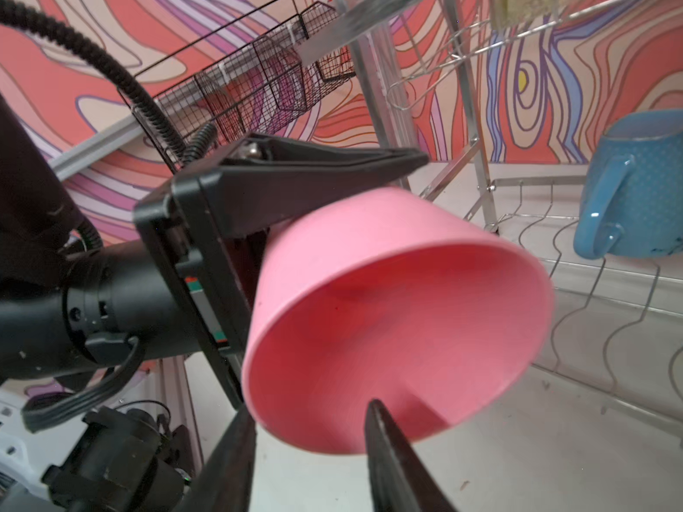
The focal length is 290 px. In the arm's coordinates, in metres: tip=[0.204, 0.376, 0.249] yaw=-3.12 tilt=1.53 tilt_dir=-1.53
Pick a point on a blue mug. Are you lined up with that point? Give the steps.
Blue mug: pixel (645, 203)
Where the gripper would land, going straight down: (302, 416)
Error right in the picture ≈ 0.263 m
Error up in the picture ≈ 0.169 m
Picture right, in the arm's axes = (cos(yaw), sin(yaw)) = (cos(-3.12), sin(-3.12)) = (-1.000, -0.022)
Picture up, in the arm's axes = (-sin(yaw), cos(yaw)) = (0.022, -1.000)
Move = error right · picture right + error up · picture up = 0.263 · (-1.000, -0.022) + 0.169 · (0.022, -1.000) = (-0.259, -0.175) m
Goal = tip + move = (0.204, 0.376) + (-0.259, -0.175) = (-0.055, 0.201) m
Length of the move = √((-0.259)² + (-0.175)²) = 0.313 m
Lined up (within 0.02 m)? 0.313 ≥ 0.02, so no
